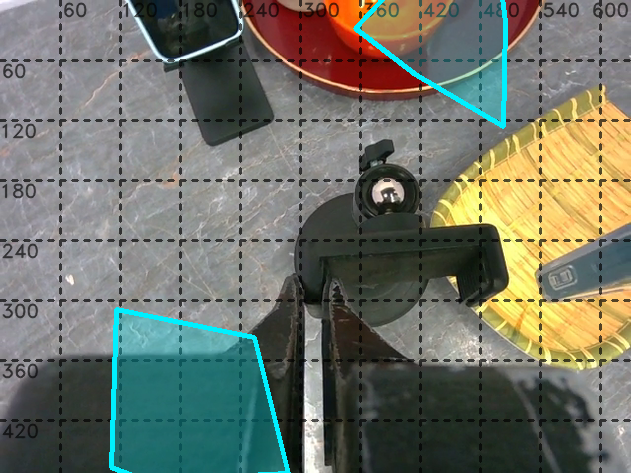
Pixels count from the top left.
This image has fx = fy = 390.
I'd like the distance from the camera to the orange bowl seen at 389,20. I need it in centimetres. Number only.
34.5
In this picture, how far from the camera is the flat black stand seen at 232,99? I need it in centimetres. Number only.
36.8
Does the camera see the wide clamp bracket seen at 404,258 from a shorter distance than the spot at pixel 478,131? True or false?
true
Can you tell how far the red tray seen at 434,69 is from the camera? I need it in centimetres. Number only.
35.8
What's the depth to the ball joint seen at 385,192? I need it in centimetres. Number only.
15.6
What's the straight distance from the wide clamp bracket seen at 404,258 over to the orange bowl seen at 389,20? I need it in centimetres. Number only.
29.1
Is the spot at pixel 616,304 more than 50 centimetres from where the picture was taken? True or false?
false
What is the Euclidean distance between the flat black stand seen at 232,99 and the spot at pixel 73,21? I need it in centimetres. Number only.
21.6
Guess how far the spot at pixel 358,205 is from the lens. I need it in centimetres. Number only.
15.8
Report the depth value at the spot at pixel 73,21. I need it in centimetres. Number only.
41.5
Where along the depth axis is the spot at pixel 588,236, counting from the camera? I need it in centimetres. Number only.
30.8
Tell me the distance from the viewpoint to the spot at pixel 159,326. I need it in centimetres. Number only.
32.8
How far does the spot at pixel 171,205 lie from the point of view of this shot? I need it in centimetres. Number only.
35.4
